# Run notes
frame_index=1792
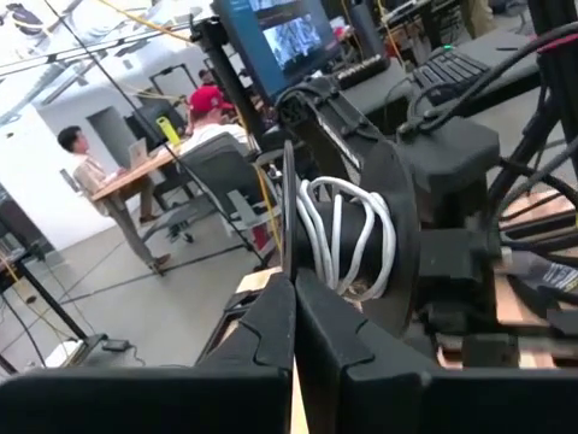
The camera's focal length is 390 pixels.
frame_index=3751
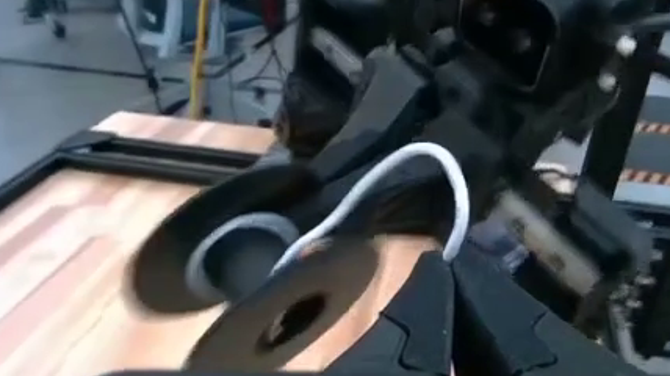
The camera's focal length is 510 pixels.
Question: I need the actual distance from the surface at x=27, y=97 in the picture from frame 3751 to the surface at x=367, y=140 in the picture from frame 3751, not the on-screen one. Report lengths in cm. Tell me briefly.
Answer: Somewhere around 297.8 cm.

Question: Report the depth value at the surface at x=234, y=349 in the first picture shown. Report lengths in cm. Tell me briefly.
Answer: Close to 6.1 cm.

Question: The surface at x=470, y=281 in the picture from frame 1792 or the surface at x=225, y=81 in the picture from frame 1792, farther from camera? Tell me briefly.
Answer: My answer is the surface at x=225, y=81 in the picture from frame 1792.

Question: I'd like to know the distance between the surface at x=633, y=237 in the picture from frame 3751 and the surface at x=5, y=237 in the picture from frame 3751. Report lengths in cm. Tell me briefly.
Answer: Straight line: 67.5 cm.

